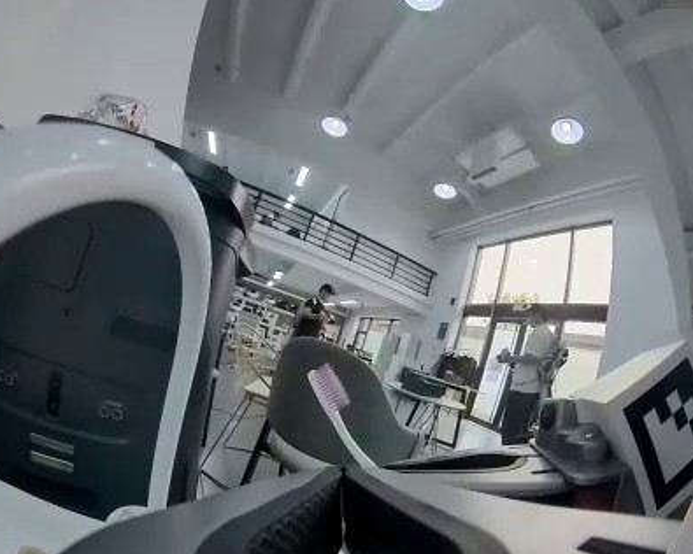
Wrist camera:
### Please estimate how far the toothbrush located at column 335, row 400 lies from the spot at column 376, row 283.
20.2 feet

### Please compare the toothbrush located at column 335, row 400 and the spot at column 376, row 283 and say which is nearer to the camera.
The toothbrush located at column 335, row 400

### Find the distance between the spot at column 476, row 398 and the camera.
14.9 feet

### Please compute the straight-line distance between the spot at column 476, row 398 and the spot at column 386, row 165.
17.8 feet

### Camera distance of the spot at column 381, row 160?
19.9 feet

